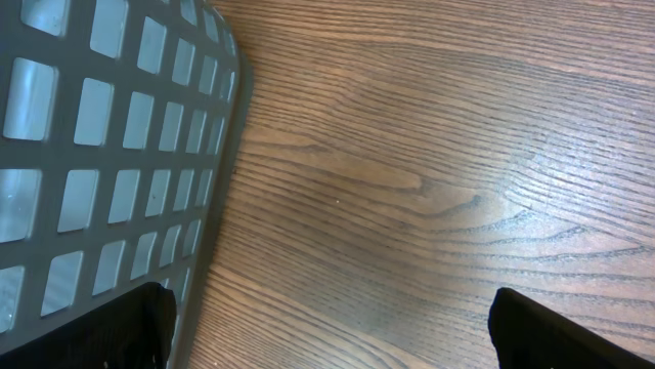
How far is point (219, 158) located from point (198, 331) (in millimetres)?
164

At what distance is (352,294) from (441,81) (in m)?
0.17

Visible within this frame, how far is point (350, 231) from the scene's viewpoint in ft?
0.81

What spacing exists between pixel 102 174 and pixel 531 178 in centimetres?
23.8

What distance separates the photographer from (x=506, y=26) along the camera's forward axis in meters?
0.22

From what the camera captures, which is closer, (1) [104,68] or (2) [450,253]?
(1) [104,68]

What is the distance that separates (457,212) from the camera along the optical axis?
22.6 cm

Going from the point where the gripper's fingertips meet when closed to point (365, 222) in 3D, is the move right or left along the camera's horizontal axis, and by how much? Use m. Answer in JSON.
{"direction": "right", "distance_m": 0.028}

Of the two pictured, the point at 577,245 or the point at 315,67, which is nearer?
the point at 577,245

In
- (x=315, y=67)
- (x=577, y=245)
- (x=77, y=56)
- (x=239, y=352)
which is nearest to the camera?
(x=77, y=56)

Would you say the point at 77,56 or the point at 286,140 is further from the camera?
the point at 286,140

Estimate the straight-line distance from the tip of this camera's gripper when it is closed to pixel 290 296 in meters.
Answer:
0.18

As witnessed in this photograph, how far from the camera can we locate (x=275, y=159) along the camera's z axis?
0.871 ft

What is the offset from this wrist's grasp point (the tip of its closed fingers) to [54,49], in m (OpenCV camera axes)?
(-0.091, -0.079, 0.015)

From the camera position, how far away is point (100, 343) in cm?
6.9

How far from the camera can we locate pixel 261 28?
268 millimetres

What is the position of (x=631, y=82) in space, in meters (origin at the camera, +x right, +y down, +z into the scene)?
(0.181, -0.061, 0.196)

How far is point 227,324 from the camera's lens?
281 millimetres

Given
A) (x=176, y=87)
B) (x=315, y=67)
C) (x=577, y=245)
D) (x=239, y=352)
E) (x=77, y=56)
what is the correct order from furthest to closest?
(x=239, y=352) → (x=315, y=67) → (x=577, y=245) → (x=176, y=87) → (x=77, y=56)

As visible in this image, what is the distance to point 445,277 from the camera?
0.23 metres

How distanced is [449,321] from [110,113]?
23.3cm

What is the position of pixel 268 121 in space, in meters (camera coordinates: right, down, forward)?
(-0.048, -0.051, 0.267)

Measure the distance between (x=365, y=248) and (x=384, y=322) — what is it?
5.5cm

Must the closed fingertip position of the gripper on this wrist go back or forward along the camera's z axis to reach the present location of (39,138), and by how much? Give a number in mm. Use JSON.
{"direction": "forward", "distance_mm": 18}

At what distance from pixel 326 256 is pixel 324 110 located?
0.366 ft

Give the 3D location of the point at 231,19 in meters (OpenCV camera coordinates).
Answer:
(-0.081, -0.138, 0.276)

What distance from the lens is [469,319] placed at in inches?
8.84
